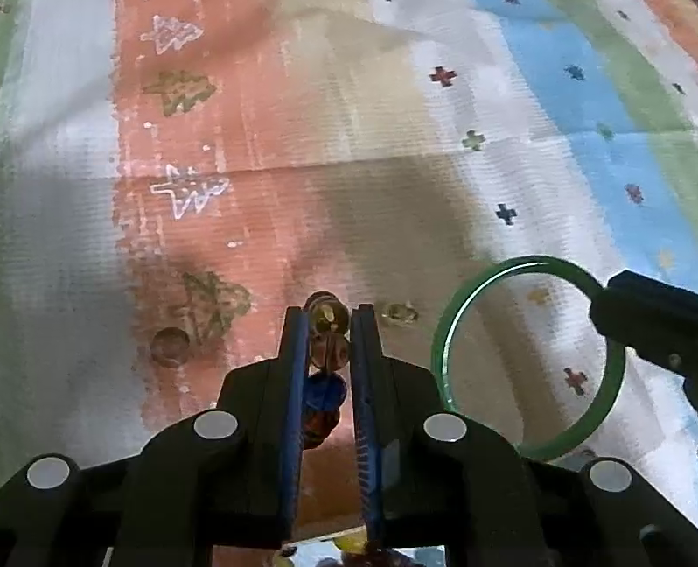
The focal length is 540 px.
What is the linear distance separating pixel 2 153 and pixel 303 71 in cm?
20.1

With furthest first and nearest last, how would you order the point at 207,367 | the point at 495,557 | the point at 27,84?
the point at 27,84
the point at 207,367
the point at 495,557

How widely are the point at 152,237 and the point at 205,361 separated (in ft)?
0.23

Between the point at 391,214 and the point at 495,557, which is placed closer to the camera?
the point at 495,557

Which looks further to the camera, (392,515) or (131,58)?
(131,58)

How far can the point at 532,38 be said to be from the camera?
422mm

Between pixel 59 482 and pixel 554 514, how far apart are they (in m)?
0.07

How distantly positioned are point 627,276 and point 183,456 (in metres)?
0.16

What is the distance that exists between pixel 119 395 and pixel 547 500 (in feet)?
0.68

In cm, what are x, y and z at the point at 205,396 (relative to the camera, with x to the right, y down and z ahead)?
(-6.5, 5.4, 24.1)

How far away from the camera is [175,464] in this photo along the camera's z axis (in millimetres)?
72

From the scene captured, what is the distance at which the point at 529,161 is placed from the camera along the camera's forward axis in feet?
1.17

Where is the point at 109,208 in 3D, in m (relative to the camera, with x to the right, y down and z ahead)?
(-0.127, -0.037, 0.263)

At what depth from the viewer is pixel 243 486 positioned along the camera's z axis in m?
0.07

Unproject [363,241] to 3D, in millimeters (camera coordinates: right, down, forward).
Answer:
(8, -23, 301)

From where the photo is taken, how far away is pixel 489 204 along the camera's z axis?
335mm

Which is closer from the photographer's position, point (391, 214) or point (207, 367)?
point (207, 367)

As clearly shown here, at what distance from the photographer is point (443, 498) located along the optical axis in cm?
7.3

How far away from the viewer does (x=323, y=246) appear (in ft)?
0.96

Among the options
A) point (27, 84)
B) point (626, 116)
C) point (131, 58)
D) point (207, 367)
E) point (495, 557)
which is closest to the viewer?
point (495, 557)

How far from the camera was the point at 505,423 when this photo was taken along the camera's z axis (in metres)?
0.28

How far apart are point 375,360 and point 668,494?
289 millimetres

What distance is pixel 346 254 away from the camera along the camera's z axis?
0.29 meters
